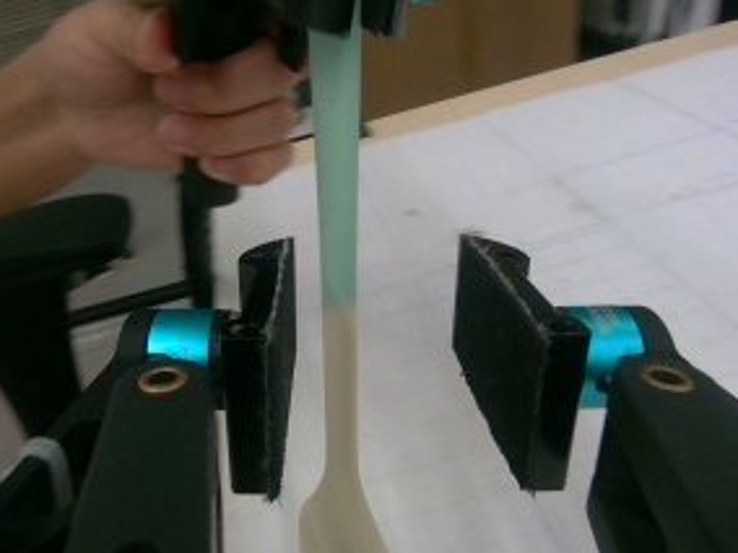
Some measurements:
Please report how much more distance separates the camera from the surface at x=393, y=107 than from the surface at x=152, y=29. Answer in a sentence.
Subtracting the depth of the surface at x=152, y=29 from that of the surface at x=393, y=107 gives 177.3 cm.

Please report how much more distance separates the camera from the surface at x=526, y=55 than from the surface at x=671, y=151. Answer in a sentence.
Subtracting the depth of the surface at x=671, y=151 from that of the surface at x=526, y=55 gives 155.8 cm.

I'm wondering how far the surface at x=526, y=55 is from the surface at x=152, y=29. Answer in a sentence.
The 3D distance between the surface at x=152, y=29 and the surface at x=526, y=55 comes to 201.8 cm.

I'd like the distance from the camera to the surface at x=349, y=9. Answer in a sentence.
Measured from the camera, the surface at x=349, y=9 is 9.7 cm away.

